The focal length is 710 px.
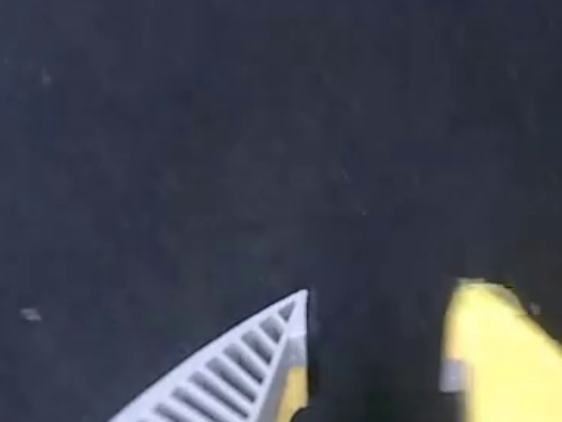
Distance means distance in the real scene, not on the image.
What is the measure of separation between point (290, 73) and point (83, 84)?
47 millimetres

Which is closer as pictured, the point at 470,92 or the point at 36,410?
the point at 36,410

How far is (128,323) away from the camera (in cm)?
15.9

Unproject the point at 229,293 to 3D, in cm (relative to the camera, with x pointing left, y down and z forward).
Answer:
(1.2, 1.9, 16.2)

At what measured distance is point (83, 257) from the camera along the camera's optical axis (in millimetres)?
160

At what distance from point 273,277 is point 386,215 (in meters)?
0.03

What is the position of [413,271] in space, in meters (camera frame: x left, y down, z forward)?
(-0.032, 0.015, 0.168)

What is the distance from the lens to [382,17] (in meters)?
0.18

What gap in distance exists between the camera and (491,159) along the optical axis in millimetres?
174

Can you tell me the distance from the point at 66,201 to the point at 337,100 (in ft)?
0.22

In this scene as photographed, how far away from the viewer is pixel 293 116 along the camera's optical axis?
0.559 feet

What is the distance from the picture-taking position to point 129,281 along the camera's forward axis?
16.0 centimetres

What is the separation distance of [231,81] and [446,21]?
0.06m

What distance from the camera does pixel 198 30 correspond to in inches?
6.73

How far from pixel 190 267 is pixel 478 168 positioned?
74 mm

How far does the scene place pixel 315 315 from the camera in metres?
0.16

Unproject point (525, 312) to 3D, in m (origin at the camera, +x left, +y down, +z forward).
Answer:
(-0.060, 0.025, 0.170)

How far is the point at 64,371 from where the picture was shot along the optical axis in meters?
0.16

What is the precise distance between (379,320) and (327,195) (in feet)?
0.10
